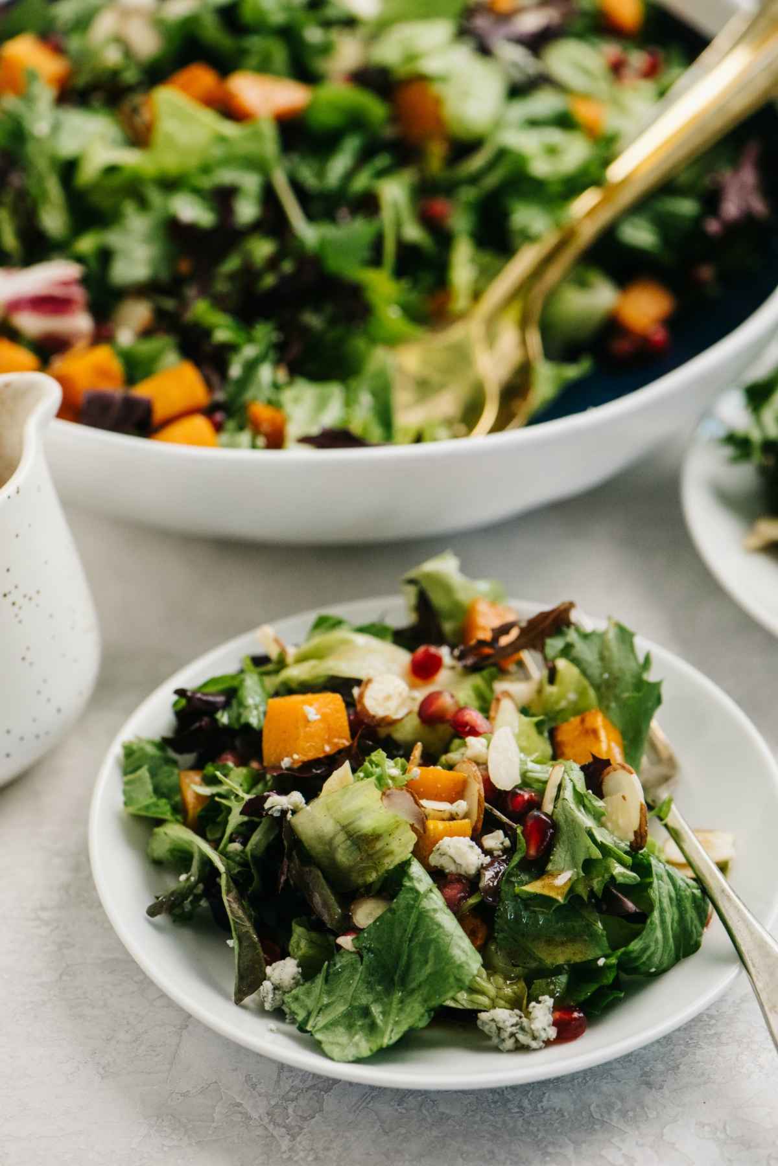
Not the pixel distance, the real one: how far is the sliced almond at (625, 804) from the romaine lettuce piece at (389, 973)? (Unit: mm) Answer in a sentence.
Measured in 3D, the distance from the sliced almond at (625, 804) to the romaine lettuce piece at (389, 973) is 82 mm.
How far is the romaine lettuce piece at (389, 973) from where the picture was taken? (Unit: mm) Answer in a sentence.
From where the picture was taken, the romaine lettuce piece at (389, 973) is about 492 mm away.
What depth does the camera see the cubed butternut squash at (303, 728) at? (Unit: mm) Answer in a sentence.
From the look of it, the cubed butternut squash at (303, 728) is 536 mm from the camera.
Where along the depth axis is the sliced almond at (625, 804), counting from the camera? (Unit: mm) Answer in a sentence.
From the lens, the sliced almond at (625, 804) is about 515 mm away.
What's the distance to the blue cheese crumble at (519, 1026) from the camera position? (Unit: mm) Answer in a sentence.
In this image, the depth of the blue cheese crumble at (519, 1026) is roughly 485 mm.
Estimate how far from the lens the surface at (331, 585) is. (Unit: mm) Answer in a sentence.
The estimated depth of the surface at (331, 585) from the camera is 690 mm.
Distance of the surface at (459, 490) from the lens? (Unit: mm) Answer in a sentence.
The camera is separated from the surface at (459, 490) by 638 mm.
